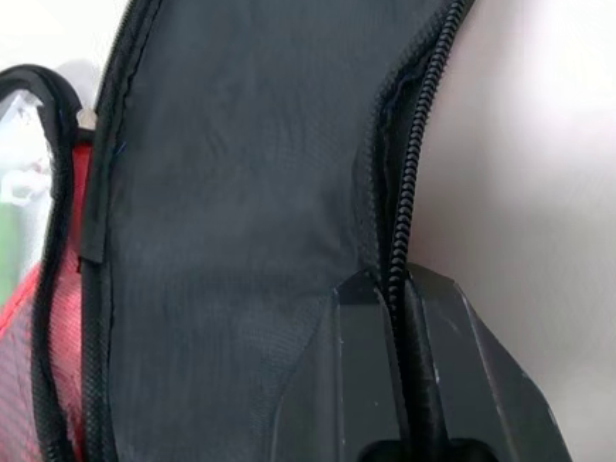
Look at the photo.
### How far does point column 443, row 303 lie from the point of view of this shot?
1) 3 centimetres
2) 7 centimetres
2

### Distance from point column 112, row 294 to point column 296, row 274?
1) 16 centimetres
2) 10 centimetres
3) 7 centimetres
3

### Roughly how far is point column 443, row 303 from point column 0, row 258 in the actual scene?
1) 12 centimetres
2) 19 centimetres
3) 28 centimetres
2

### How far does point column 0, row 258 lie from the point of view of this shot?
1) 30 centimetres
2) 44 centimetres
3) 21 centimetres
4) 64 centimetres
3

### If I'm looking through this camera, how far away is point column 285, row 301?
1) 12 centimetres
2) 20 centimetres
1

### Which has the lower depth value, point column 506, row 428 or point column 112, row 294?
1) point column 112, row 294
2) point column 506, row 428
2

